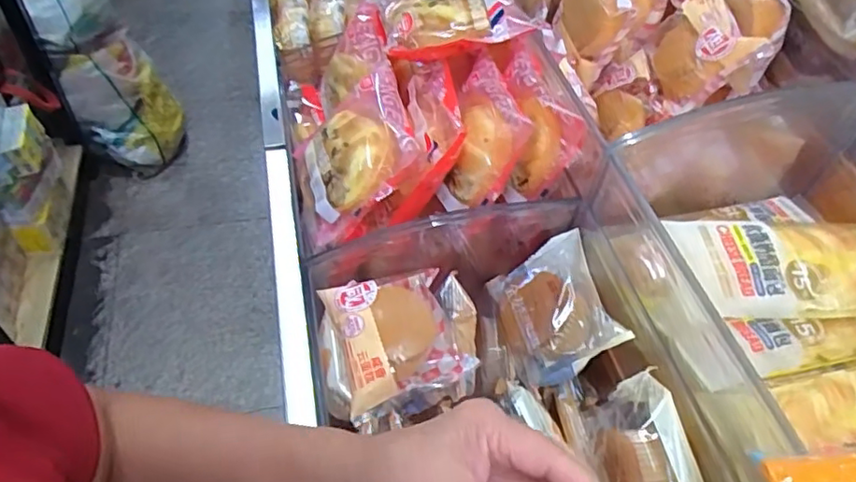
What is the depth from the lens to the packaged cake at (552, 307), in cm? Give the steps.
Opposite edges: (525, 261), (583, 369)
Real span parallel to the image plane: about 10.5 cm
Apparent span = sqrt((583 - 525)^2 + (369 - 261)^2) = 123 px
Focal length: about 600 px
Depth = focal length * real span / apparent span = 600 * 10.5 / 123 = 51.2 cm
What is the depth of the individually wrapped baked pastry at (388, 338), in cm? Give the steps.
Opposite edges: (318, 347), (476, 347)
Real span parallel to the image plane: about 12.9 cm
Apparent span = 476 - 318 = 158 px
Depth = focal length * real span / apparent span = 600 * 12.9 / 158 = 49.0 cm
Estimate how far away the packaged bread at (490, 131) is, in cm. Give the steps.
Opposite edges: (486, 53), (453, 210)
Real span parallel to the image plane: about 14.6 cm
Apparent span = sqrt((486 - 453)^2 + (210 - 53)^2) = 160 px
Depth = focal length * real span / apparent span = 600 * 14.6 / 160 = 54.8 cm
